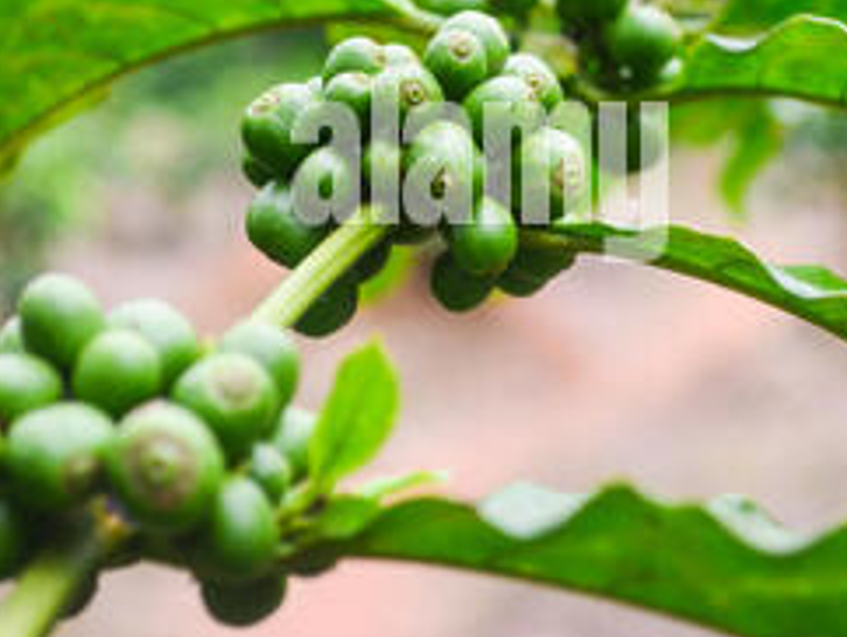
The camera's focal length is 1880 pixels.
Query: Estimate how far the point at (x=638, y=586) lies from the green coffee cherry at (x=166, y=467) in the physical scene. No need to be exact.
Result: Approx. 6 centimeters
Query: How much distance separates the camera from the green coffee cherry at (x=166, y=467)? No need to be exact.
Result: Approx. 18 centimeters
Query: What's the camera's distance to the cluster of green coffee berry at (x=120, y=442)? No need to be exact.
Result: Approx. 18 centimeters
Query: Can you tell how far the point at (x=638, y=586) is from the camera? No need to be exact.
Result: Approx. 20 centimeters
